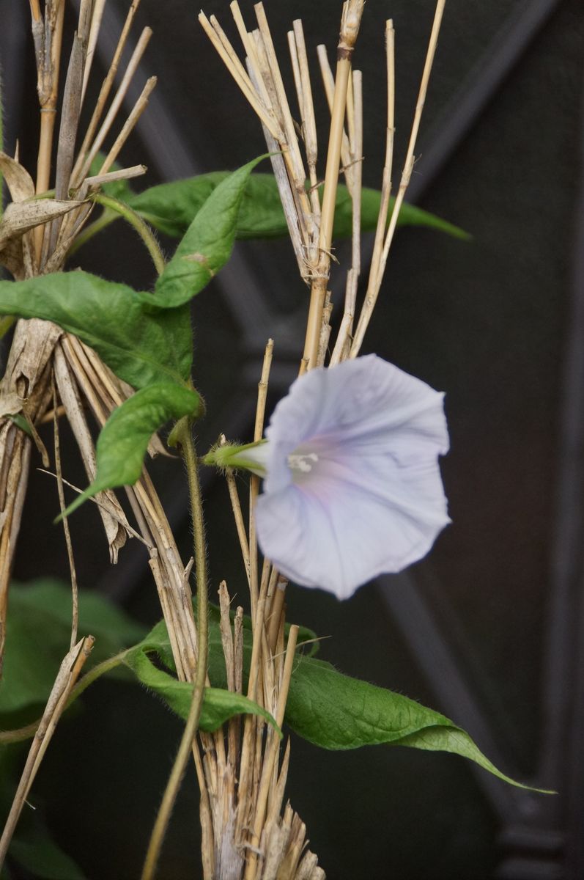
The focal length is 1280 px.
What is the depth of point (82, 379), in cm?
42.5
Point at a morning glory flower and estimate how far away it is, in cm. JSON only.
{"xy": [350, 474], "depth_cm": 37.2}
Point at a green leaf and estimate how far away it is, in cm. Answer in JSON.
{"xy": [345, 705], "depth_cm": 39.1}
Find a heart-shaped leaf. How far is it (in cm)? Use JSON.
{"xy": [134, 435], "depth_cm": 34.9}
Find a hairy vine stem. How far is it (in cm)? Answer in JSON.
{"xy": [136, 226], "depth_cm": 39.6}
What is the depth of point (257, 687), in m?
0.388
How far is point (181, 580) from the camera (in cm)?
39.8
